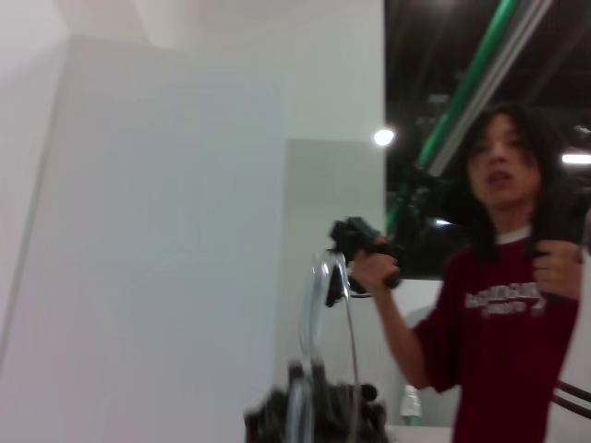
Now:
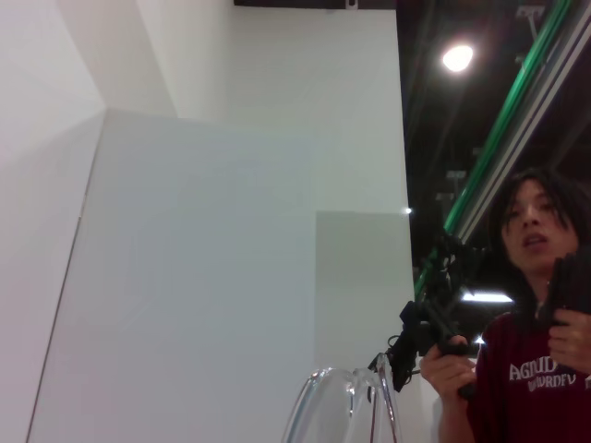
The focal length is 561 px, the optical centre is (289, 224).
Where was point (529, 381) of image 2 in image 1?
[483, 308]
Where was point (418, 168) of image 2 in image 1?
[400, 92]
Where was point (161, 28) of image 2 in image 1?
out of view
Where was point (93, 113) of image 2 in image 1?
[55, 39]
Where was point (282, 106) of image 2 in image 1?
[259, 27]
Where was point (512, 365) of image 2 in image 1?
[468, 294]
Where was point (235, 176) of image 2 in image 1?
[203, 109]
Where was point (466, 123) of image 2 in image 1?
[451, 45]
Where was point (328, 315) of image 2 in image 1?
[301, 242]
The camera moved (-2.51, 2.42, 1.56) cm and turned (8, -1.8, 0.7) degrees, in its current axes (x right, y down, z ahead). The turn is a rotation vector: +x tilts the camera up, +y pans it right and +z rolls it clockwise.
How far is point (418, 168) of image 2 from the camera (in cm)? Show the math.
In image 1: (400, 92)
Lens distortion: small
Without the rotation = (400, 92) rotated by (-8, 1.8, -0.7) degrees = (415, 171)
Shift in x = 415 − 418 = -3 px, too small to triangulate
Depth ≈ 499.3 cm
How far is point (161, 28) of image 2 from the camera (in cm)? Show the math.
In image 1: out of view, so can't triangulate
Depth ≈ 143.2 cm
